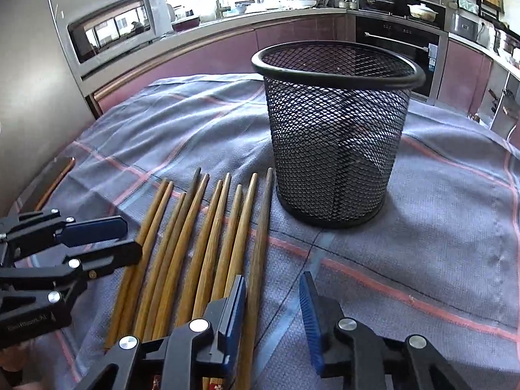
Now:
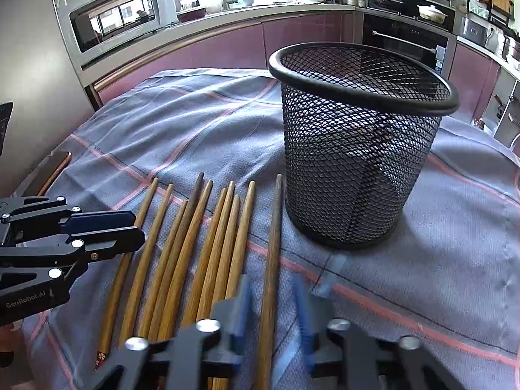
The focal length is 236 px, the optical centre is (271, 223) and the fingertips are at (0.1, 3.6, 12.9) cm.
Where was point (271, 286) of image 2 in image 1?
[260, 264]
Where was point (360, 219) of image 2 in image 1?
[346, 198]
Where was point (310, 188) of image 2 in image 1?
[298, 173]
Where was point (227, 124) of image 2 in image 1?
[221, 124]
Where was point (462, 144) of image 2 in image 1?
[447, 131]
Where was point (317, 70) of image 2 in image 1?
[298, 66]
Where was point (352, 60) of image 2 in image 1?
[331, 56]
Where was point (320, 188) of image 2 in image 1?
[308, 172]
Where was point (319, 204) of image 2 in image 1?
[306, 187]
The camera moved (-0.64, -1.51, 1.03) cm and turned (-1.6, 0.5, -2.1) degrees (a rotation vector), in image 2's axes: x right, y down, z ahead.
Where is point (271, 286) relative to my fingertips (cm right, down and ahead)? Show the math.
In image 1: (260, 264)
Lens distortion: small
Without the rotation = (260, 264) rotated by (1.6, -0.5, 2.1) degrees = (257, 257)
Disparity in y = 257 - 286 = -29 px
Pixels from centre = 257 - 223 = 34 px
Depth = (focal length * move down - pixels from centre * move ahead) / disparity = (236 * (-1.51) - 34 * 1.03) / (-29) = (-356.36 - 35.02) / (-29) = -391.38 / (-29) = 13.5 cm
Right of the camera = (x - centre x) * depth / focal length = (271 - 271) * 13.5 / 236 = 0.0 cm
Down from the camera = (y - centre y) * depth / focal length = (286 - 223) * 13.5 / 236 = 3.6 cm
From the fingertips = (right, down, depth) - fingertips = (0.0, 3.6, 13.5) - (0.1, 3.6, 12.9) = (-0.1, 0.0, 0.6) cm
If I closed now, would that point be between the fingertips? maybe
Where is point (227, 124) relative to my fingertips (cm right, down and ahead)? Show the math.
In image 1: (221, 124)
Lens distortion: too large to triangulate
Estimated depth ~ 21.7 cm
Right of the camera ~ -4.4 cm
Down from the camera ~ -9.8 cm
From the fingertips = (right, down, depth) - fingertips = (-4.4, -9.8, 21.7) - (0.1, 3.6, 12.9) = (-4.5, -13.4, 8.8) cm
If I closed now, would that point be between the fingertips? no
